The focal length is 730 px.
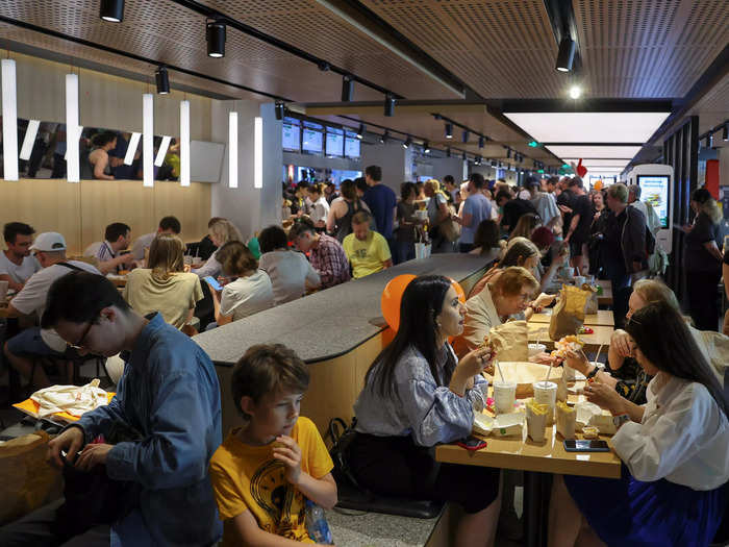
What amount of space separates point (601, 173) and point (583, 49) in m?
38.1

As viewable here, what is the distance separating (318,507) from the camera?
231 cm

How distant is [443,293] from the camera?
2922 millimetres

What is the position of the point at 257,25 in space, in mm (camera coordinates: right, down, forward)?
(-834, -1937, 5727)

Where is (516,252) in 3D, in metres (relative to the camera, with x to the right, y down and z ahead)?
(1.10, -0.15, 5.30)

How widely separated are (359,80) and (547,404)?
610 centimetres

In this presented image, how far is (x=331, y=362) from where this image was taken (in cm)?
313

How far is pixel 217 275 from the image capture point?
22.0ft

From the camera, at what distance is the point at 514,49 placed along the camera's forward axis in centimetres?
650

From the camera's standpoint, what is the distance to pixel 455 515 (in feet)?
10.7

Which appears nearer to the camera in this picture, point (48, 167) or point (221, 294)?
point (221, 294)

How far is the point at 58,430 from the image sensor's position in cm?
318

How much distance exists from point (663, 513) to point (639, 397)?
2.47 feet

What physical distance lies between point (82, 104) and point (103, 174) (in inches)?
33.7

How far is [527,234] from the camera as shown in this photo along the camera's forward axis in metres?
7.11

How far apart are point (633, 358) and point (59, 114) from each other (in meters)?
6.91

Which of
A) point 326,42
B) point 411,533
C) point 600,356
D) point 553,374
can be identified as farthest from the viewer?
point 326,42

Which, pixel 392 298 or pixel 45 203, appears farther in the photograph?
pixel 45 203

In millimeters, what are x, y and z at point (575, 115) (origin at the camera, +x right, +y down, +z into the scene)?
(2916, -2189, 10133)

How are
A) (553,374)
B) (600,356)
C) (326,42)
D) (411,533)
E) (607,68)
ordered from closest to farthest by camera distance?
(411,533)
(553,374)
(600,356)
(326,42)
(607,68)

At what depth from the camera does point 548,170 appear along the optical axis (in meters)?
42.9

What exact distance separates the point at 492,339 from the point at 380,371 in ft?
4.00

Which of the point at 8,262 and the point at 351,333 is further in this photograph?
the point at 8,262
